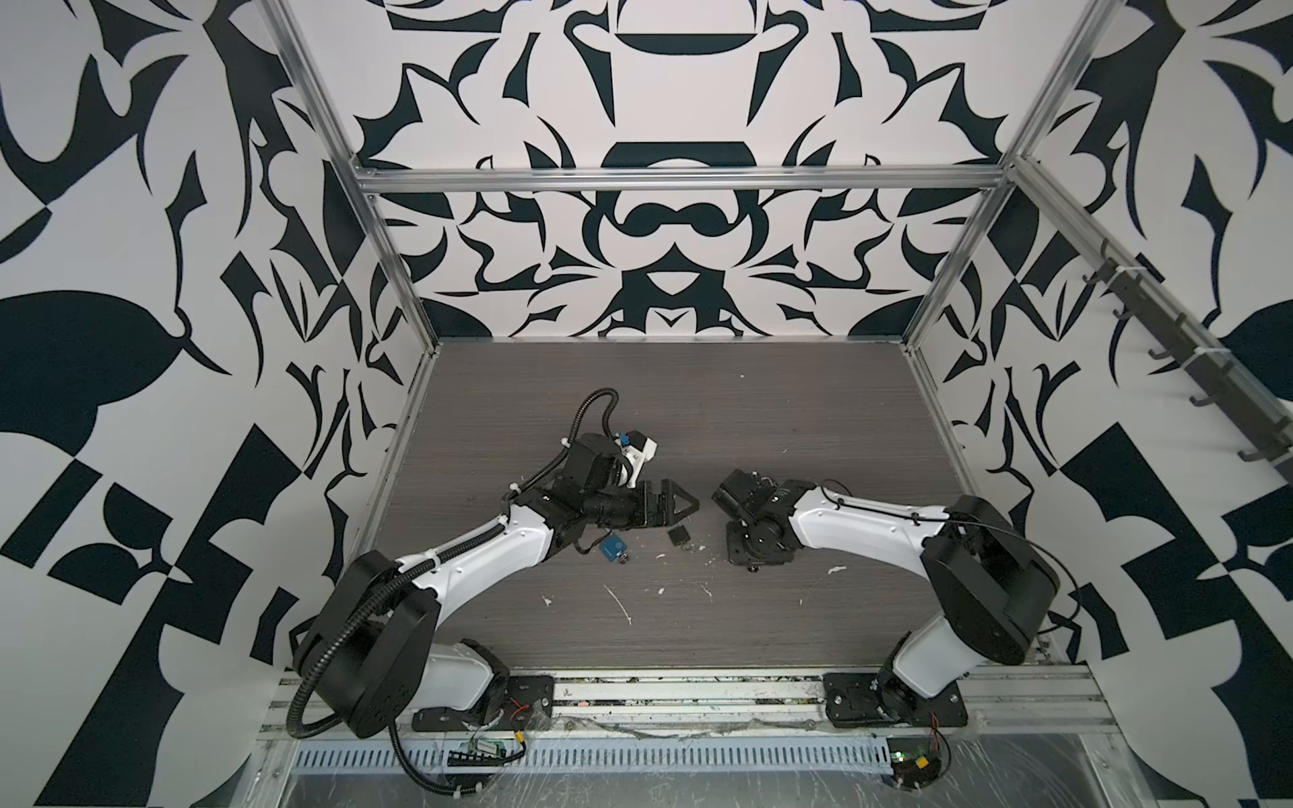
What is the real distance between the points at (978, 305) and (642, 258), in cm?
70.6
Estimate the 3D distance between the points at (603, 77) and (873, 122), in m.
0.48
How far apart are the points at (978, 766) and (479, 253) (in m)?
1.23
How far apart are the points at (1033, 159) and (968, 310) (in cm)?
29.8
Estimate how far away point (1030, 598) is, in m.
0.47
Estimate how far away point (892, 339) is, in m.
1.29
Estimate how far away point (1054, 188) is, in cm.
84.3
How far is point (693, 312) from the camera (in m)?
1.23
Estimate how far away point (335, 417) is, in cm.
92.1
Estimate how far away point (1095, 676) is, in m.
0.78
